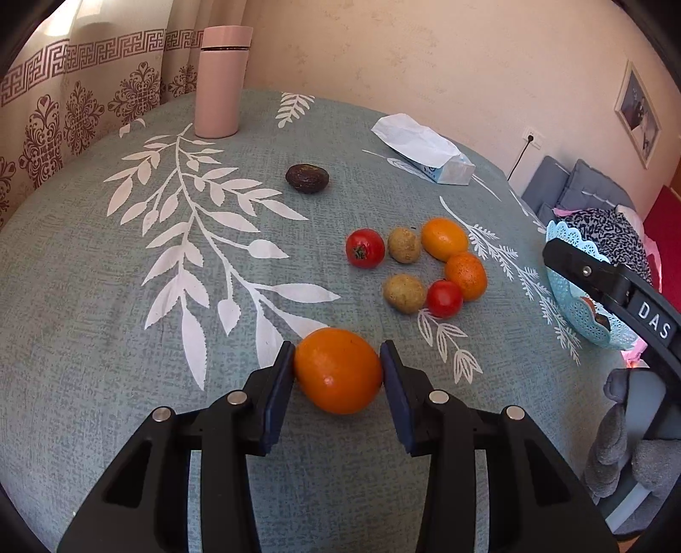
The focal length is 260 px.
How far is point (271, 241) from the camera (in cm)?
18.4
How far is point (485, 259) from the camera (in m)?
0.251
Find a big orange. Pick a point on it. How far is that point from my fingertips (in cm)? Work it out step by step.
Where the fingertips would meet: pixel (337, 349), depth ≈ 13.1 cm
Big orange: pixel (339, 369), depth ≈ 10.1 cm
Forward = object depth - fingertip depth = 10.1 - 13.1 = -3.0 cm
Right of the fingertips ≈ 0.1 cm
Down from the fingertips ≈ 0.1 cm
Total distance = sqrt(forward^2 + right^2 + down^2) = sqrt((-3.0)^2 + 0.1^2 + 0.1^2) = 3.0 cm
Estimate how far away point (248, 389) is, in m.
0.082
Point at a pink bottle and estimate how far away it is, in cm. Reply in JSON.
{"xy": [222, 82], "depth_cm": 23.3}
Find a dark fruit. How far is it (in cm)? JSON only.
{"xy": [307, 179], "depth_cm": 22.4}
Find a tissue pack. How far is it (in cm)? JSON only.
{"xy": [426, 149], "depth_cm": 32.0}
